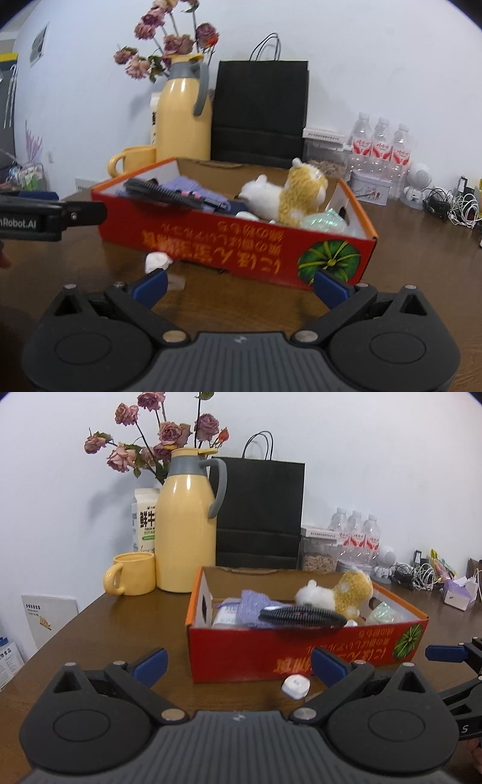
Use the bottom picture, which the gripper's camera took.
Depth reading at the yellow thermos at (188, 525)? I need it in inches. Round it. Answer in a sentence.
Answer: The estimated depth of the yellow thermos at (188, 525) from the camera is 17 inches.
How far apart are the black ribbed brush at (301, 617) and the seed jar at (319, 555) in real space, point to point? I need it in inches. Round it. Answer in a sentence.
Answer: In the real scene, the black ribbed brush at (301, 617) and the seed jar at (319, 555) are separated by 18 inches, point to point.
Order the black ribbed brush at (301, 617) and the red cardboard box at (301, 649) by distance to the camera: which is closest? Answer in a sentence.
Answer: Of the red cardboard box at (301, 649) and the black ribbed brush at (301, 617), the one nearer the lens is the black ribbed brush.
